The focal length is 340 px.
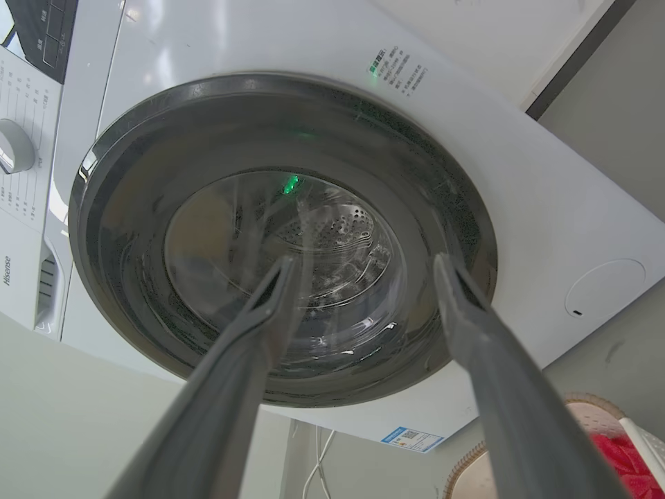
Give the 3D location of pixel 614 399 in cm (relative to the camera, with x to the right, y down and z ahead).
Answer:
(41.0, 22.0, 45.6)

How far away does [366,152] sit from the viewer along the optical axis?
0.319 meters

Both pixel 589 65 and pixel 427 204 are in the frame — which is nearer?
pixel 427 204

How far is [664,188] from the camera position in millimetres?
505

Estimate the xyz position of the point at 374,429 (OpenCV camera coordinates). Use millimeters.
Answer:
(80, 344, 651)

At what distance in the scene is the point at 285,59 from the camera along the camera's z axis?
0.314m

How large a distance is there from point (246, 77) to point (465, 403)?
0.628 meters

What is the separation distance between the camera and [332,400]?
0.548 metres

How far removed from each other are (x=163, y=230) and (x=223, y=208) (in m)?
0.072

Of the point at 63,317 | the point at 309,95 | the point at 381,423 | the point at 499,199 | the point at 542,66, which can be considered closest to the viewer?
the point at 309,95

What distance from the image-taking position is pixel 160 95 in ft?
0.995

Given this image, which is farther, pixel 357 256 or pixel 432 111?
pixel 357 256

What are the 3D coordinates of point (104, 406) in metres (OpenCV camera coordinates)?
(-0.710, 0.489, 1.107)

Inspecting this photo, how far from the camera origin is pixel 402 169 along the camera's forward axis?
32.5 centimetres

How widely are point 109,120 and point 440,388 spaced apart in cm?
60.2

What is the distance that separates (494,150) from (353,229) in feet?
0.641

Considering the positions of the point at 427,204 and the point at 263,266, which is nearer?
the point at 427,204

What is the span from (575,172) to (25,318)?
0.750 m

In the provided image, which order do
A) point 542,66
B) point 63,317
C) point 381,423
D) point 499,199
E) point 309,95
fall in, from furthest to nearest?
point 542,66, point 381,423, point 63,317, point 499,199, point 309,95

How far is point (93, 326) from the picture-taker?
50.2cm

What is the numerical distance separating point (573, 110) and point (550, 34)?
0.198 m

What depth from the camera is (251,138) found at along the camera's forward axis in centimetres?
32.7

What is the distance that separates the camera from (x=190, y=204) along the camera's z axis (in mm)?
399
